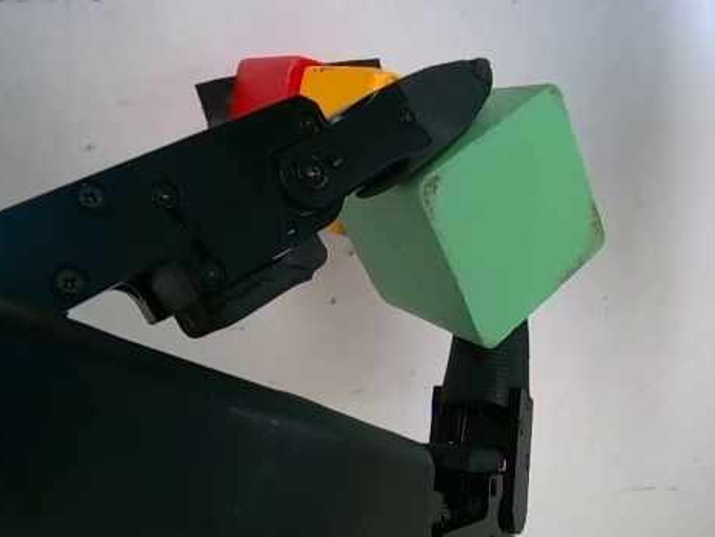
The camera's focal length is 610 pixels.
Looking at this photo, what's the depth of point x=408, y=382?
It's roughly 0.347 m from the lens.
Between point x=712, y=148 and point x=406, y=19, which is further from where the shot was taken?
Point x=712, y=148 is further away.
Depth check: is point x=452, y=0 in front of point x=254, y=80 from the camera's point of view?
no
